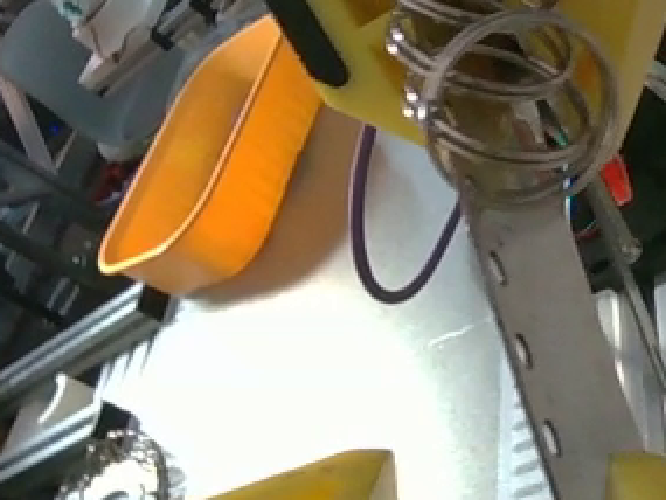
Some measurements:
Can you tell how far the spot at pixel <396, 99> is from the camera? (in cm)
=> about 13.8 cm
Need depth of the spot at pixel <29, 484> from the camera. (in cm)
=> about 80.7 cm
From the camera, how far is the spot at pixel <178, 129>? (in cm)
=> about 85.4 cm
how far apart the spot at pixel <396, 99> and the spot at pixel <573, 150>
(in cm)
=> about 4.0 cm
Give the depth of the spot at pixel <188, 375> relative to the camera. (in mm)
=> about 719 mm
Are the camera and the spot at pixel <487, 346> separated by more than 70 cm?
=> no
